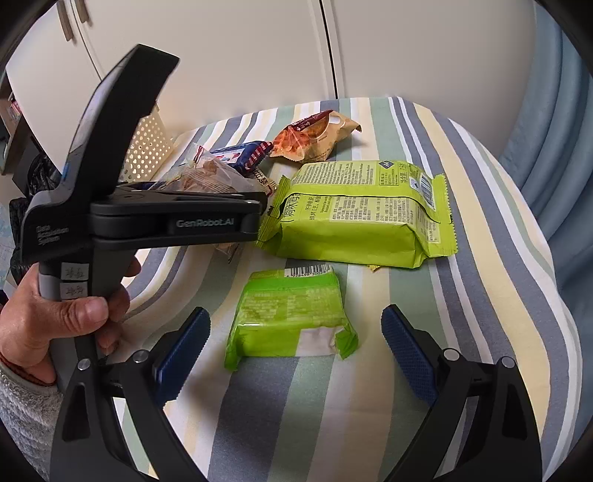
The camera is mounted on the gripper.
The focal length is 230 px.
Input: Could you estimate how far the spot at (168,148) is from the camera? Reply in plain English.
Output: From the lens, the spot at (168,148) is about 33.6 centimeters away.
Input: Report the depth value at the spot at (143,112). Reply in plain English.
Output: The range from the camera to the spot at (143,112) is 7.5 centimeters.
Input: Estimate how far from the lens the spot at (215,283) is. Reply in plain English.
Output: From the lens, the spot at (215,283) is about 18.5 centimeters away.
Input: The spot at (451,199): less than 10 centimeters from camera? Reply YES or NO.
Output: NO.
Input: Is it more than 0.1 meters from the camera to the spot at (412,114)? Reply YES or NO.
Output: YES.
